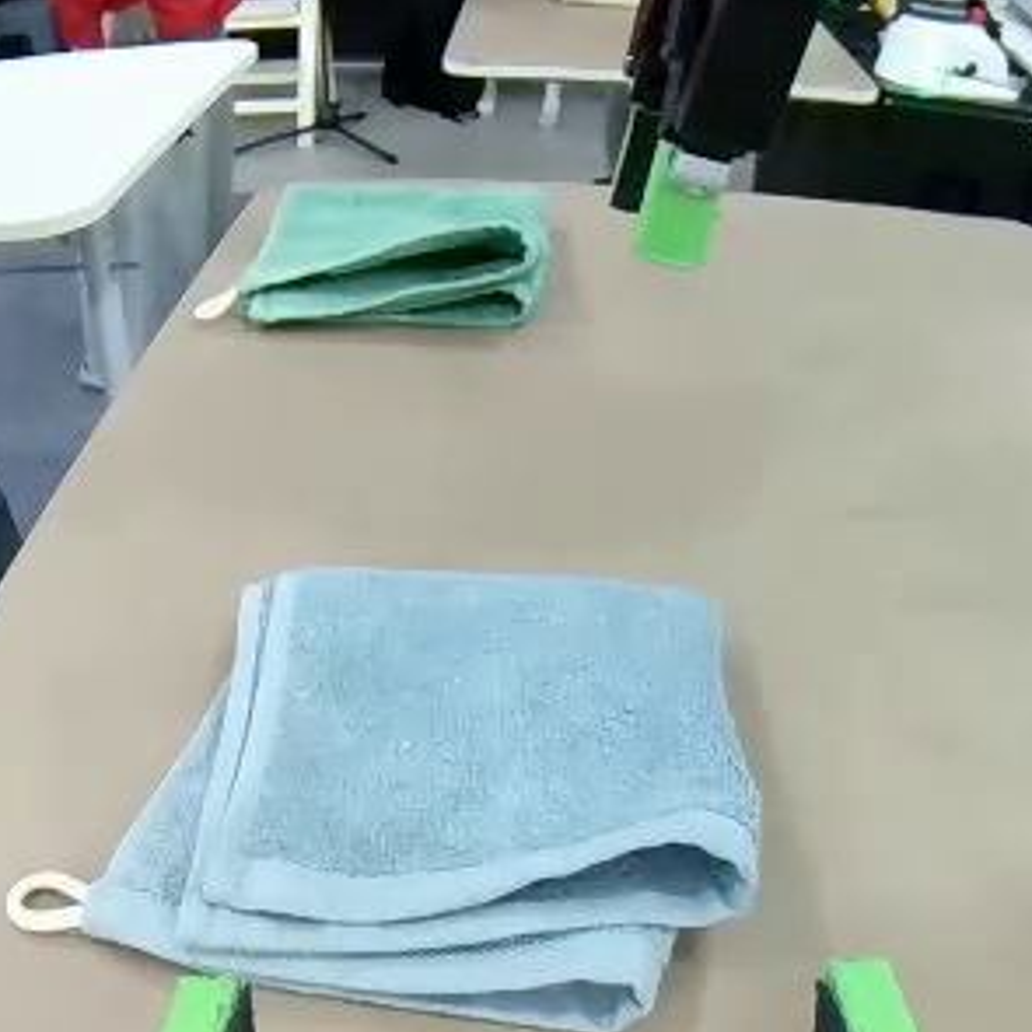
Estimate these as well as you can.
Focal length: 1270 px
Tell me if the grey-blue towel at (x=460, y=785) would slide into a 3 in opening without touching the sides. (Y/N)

N

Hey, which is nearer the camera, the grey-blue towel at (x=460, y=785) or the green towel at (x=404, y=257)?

the grey-blue towel

